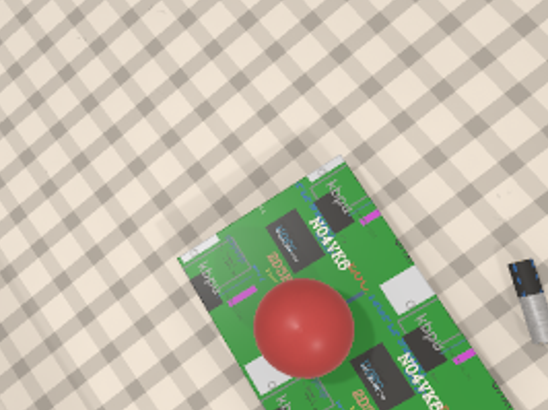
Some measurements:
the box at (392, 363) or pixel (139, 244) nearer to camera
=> the box at (392, 363)
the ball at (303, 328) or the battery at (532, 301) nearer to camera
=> the ball
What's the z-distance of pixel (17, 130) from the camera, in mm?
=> approximately 442 millimeters
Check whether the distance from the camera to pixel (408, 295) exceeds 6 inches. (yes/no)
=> yes
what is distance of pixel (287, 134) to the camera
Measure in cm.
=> approximately 41.7 centimeters
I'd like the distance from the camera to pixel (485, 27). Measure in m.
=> approximately 0.414 meters
